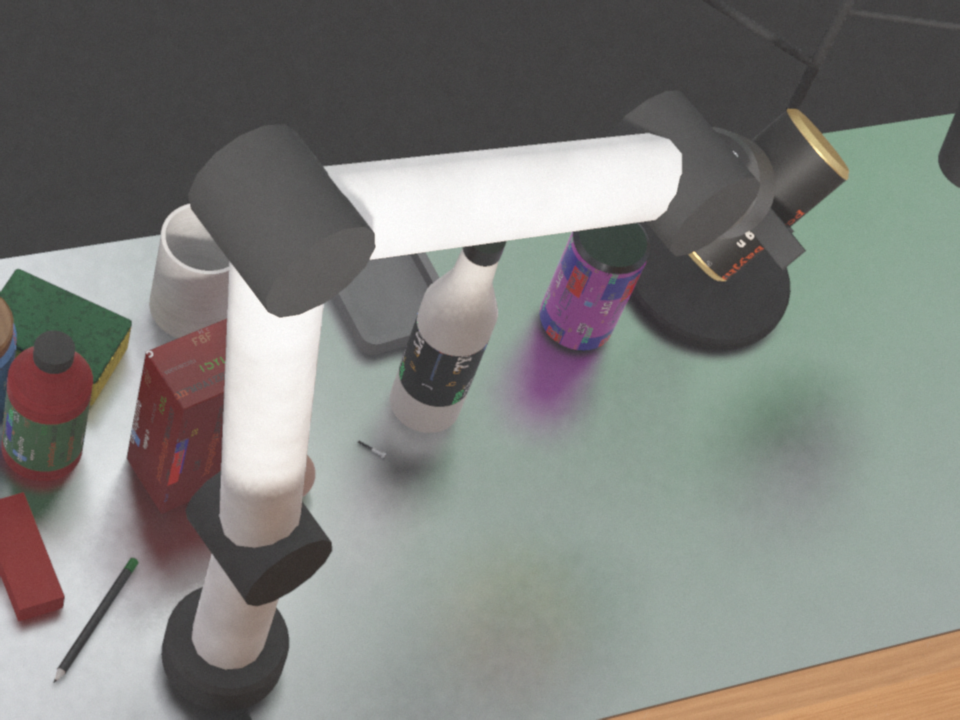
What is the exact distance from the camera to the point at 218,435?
1.713m

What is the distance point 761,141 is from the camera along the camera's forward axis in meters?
1.613

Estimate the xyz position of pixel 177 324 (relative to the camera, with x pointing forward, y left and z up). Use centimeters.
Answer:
(184.7, 24.6, 2.9)

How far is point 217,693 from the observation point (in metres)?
1.661

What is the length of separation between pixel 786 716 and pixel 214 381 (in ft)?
1.980

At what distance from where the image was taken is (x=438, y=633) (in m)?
1.765

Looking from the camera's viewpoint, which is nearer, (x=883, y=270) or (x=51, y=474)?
(x=51, y=474)

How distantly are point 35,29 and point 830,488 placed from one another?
1.558 metres

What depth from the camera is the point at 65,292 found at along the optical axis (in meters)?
1.816

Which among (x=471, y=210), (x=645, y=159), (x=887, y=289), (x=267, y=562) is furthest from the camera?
(x=887, y=289)

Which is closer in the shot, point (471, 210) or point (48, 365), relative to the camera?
point (471, 210)

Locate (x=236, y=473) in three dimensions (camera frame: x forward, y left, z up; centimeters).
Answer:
(143.4, 15.4, -7.2)

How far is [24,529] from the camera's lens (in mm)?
1714

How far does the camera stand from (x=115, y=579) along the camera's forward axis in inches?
68.08

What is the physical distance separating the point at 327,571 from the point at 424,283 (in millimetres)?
296

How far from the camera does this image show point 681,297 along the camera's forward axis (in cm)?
198.5

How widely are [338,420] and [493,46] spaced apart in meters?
1.478

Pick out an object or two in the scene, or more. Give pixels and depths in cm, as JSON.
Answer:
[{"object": "bottle", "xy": [46, 408], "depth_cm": 168.0}, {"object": "pen", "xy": [96, 618], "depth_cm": 169.9}]
